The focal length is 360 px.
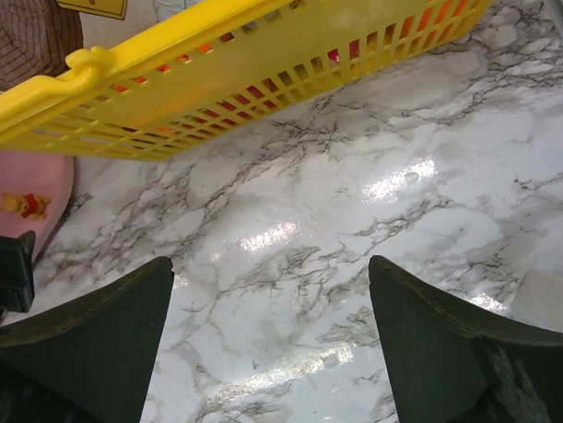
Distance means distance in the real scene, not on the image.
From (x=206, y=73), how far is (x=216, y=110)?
0.253 feet

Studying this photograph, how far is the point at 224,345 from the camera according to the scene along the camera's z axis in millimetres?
422

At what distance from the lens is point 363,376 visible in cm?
37.9

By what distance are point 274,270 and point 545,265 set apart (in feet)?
0.887

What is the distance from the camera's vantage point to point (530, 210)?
1.131 ft

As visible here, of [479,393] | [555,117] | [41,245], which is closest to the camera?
[479,393]

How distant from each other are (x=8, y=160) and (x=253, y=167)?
0.340 meters

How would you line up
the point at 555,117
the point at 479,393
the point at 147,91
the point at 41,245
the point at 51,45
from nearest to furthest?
the point at 479,393
the point at 51,45
the point at 147,91
the point at 555,117
the point at 41,245

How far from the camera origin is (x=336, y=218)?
0.393 meters

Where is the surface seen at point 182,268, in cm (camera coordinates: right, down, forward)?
(-12.0, 7.0, 44.0)

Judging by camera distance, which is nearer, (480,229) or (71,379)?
(71,379)

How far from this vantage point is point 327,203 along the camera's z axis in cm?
39.7

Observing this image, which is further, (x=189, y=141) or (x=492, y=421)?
(x=189, y=141)

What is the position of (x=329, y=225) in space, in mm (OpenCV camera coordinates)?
(52, 15, 395)

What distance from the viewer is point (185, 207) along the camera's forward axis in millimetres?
442

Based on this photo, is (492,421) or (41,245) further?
(41,245)

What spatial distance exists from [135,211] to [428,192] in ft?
1.146

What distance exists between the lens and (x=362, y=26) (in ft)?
0.850

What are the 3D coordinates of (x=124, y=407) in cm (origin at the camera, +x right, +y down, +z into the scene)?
(-4.6, 5.7, 10.4)

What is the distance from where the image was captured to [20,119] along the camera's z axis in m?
0.211

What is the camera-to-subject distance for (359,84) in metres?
0.391

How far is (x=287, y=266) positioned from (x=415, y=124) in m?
0.203

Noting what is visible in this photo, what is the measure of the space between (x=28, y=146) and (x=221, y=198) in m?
0.201
